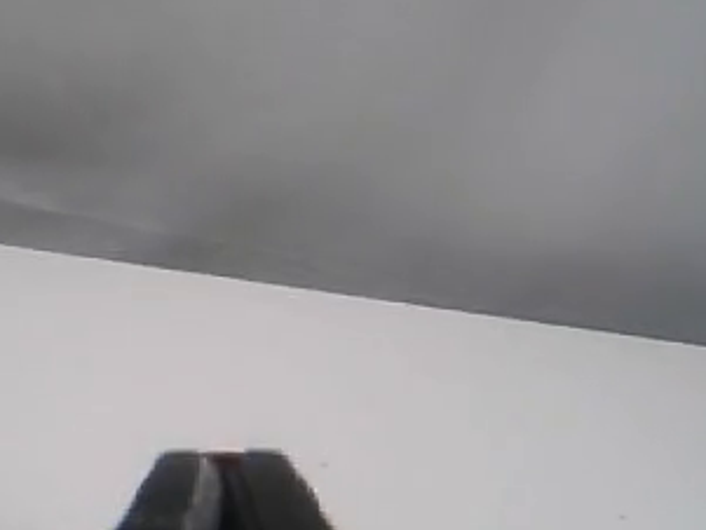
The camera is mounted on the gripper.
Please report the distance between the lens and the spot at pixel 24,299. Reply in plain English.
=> The spot at pixel 24,299 is at a depth of 682mm.
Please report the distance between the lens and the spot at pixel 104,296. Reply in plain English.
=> The spot at pixel 104,296 is at a depth of 694mm.
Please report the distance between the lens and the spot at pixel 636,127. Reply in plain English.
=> The spot at pixel 636,127 is at a depth of 802mm.
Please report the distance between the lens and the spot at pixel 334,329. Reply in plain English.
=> The spot at pixel 334,329 is at a depth of 684mm.
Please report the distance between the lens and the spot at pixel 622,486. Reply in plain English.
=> The spot at pixel 622,486 is at a depth of 570mm.
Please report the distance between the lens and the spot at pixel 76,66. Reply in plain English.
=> The spot at pixel 76,66 is at a depth of 849mm.
